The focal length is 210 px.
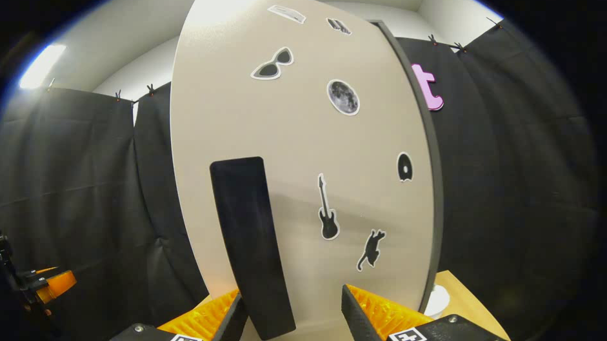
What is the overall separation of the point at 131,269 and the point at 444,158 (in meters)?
1.629

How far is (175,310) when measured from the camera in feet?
2.300

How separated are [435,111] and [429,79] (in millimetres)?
208

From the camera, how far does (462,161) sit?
80.0 cm

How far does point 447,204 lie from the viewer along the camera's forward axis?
813 millimetres

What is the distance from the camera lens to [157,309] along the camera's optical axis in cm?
63.4

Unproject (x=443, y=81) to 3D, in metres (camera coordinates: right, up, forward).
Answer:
(0.749, 0.570, 0.825)

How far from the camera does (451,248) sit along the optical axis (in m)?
0.793

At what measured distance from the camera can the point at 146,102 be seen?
77.4 centimetres

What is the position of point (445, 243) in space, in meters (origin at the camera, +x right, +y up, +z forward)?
(0.731, -0.386, 0.804)

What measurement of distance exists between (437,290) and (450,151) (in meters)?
0.700

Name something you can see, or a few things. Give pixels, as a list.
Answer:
- black handle (251, 243)

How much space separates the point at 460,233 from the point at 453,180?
30.6cm

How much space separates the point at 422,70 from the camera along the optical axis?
850mm

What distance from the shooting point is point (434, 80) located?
2.745ft
